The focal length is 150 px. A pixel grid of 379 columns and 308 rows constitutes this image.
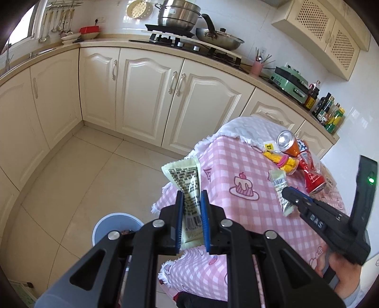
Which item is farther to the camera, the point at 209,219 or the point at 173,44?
the point at 173,44

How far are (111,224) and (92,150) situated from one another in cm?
71.0

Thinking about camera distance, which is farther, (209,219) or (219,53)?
(219,53)

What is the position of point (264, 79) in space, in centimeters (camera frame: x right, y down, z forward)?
(57.0, -61.4, 90.6)

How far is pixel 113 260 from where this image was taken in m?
0.047

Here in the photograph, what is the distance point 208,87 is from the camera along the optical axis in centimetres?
72.3

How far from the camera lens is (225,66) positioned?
0.616 m

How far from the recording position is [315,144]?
0.775m

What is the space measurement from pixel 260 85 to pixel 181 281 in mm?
883

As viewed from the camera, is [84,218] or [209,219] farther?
[84,218]

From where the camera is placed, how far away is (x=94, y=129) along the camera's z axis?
1.108m

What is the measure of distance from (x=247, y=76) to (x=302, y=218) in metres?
0.728

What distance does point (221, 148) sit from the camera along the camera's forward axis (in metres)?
0.260

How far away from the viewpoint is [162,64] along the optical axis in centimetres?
66.4

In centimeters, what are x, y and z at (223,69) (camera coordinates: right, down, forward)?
(16.6, -45.3, 63.3)

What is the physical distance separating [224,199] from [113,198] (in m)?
0.827

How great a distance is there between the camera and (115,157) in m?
1.000
